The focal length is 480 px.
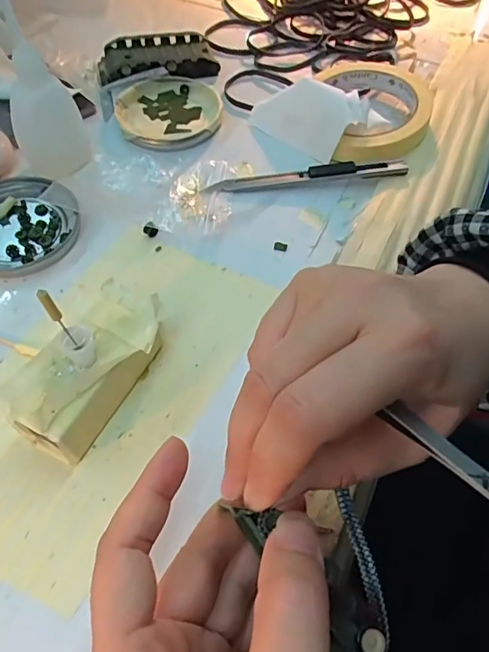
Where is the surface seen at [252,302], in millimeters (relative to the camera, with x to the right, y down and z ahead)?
(5, -14, 284)

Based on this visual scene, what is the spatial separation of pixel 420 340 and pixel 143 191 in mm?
242

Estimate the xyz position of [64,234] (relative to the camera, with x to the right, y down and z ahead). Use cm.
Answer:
(-11.5, -5.8, 30.8)

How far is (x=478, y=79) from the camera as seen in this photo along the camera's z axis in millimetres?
413

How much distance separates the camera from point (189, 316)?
0.922ft

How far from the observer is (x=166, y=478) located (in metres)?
0.179

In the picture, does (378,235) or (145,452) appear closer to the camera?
(145,452)

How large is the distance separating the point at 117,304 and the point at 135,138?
0.573ft

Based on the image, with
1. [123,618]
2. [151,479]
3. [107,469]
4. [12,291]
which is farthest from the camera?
[12,291]

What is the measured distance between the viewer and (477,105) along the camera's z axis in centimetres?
38.9

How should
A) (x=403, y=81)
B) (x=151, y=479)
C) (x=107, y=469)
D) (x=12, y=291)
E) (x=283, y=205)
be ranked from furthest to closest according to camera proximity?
(x=403, y=81)
(x=283, y=205)
(x=12, y=291)
(x=107, y=469)
(x=151, y=479)

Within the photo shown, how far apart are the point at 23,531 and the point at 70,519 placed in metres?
0.020

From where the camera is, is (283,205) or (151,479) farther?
(283,205)

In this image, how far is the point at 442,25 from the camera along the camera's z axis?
463 millimetres

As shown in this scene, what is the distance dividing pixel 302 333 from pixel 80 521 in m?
0.142

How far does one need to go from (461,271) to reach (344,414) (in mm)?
110

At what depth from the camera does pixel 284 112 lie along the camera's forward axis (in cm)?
35.5

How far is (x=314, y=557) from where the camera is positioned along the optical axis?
0.145m

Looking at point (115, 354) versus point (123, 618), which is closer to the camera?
point (123, 618)

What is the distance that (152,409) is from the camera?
0.249 meters

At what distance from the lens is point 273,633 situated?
0.127 m

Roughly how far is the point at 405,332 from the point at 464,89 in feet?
1.145

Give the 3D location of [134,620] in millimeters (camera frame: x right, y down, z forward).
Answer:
(-34, 91, 149)
